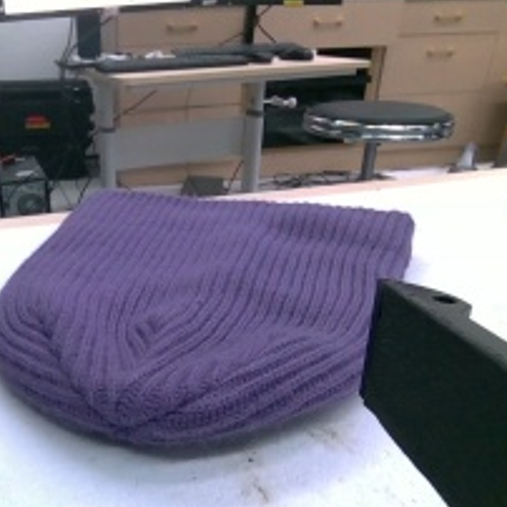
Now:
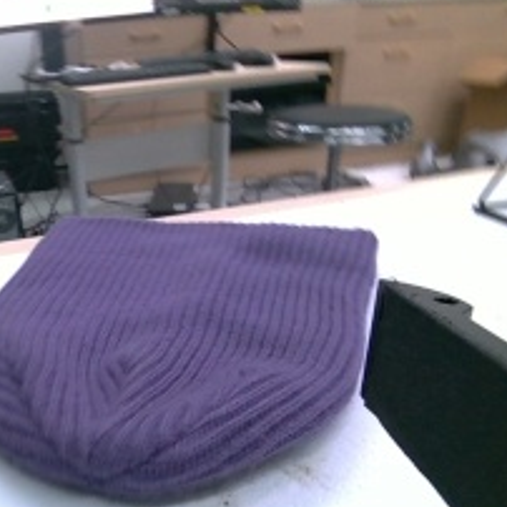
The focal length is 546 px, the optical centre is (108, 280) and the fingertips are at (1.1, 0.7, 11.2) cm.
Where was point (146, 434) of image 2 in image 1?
[174, 385]
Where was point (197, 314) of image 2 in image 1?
[227, 283]
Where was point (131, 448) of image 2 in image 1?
[159, 397]
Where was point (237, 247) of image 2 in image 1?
[269, 223]
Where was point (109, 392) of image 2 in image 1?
[137, 348]
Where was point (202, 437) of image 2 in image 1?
[229, 391]
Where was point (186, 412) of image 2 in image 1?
[215, 368]
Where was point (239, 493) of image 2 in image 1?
[264, 451]
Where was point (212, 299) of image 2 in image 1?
[242, 270]
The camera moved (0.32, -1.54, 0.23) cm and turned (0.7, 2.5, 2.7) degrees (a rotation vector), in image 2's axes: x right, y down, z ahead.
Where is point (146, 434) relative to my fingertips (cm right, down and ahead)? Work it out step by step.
Match in image 1: (174, 385)
Lens distortion: small
Corrected for the turn = (174, 385) rotated by (-0.7, -2.5, -2.7) degrees = (155, 389)
Shift in y = 389 − 434 = -45 px
Pixels from centre = 389 − 280 = 109 px
Depth = (focal length × move down − pixels from centre × move ahead) / shift = (546 × (-1.54) − 109 × 0.23) / (-45) = (-840.84 − 25.07) / (-45) = -865.91 / (-45) = 19.2 cm
Right of the camera = (x − centre x) × depth / focal length = (146 − 108) × 19.2 / 546 = 1.3 cm
Down from the camera = (y − centre y) × depth / focal length = (434 − 280) × 19.2 / 546 = 5.4 cm
From the fingertips = (right, down, depth) − fingertips = (1.3, 5.4, 19.2) − (1.1, 0.7, 11.2) = (0.2, 4.7, 8.0) cm
Is that point where the fingertips would close? no
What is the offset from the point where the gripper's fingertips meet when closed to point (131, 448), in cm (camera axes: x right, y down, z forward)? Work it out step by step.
Match in image 1: (159, 397)
Lens distortion: small
Corrected for the turn = (159, 397) rotated by (-0.7, -2.5, -2.7) degrees = (141, 402)
Shift in y = 402 − 448 = -46 px
Pixels from centre = 402 − 280 = 122 px
Depth = (focal length × move down − pixels from centre × move ahead) / shift = (546 × (-1.54) − 122 × 0.23) / (-46) = (-840.84 − 28.06) / (-46) = -868.9 / (-46) = 18.9 cm
Right of the camera = (x − centre x) × depth / focal length = (131 − 108) × 18.9 / 546 = 0.8 cm
Down from the camera = (y − centre y) × depth / focal length = (448 − 280) × 18.9 / 546 = 5.8 cm
From the fingertips = (right, down, depth) − fingertips = (0.8, 5.8, 18.9) − (1.1, 0.7, 11.2) = (-0.3, 5.1, 7.7) cm
Is that point where the fingertips would close? no
